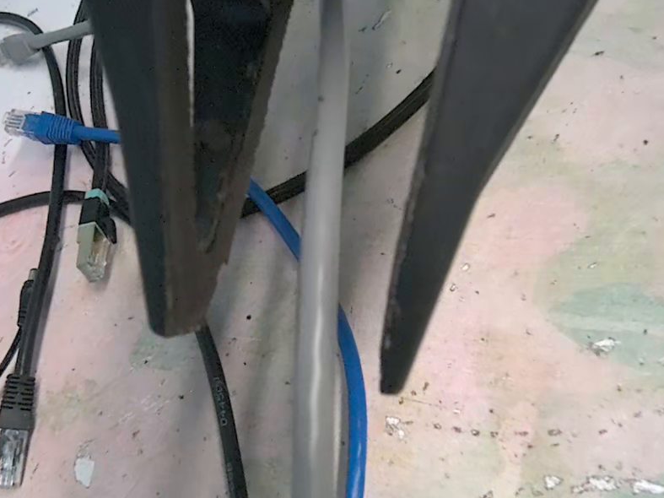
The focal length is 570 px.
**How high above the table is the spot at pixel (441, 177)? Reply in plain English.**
Its height is 12.8 centimetres.

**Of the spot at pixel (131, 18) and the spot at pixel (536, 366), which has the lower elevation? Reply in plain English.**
It's the spot at pixel (536, 366).

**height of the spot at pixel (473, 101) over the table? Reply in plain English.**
Its height is 13.5 centimetres.

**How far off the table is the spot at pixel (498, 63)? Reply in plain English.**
Its height is 13.8 centimetres.

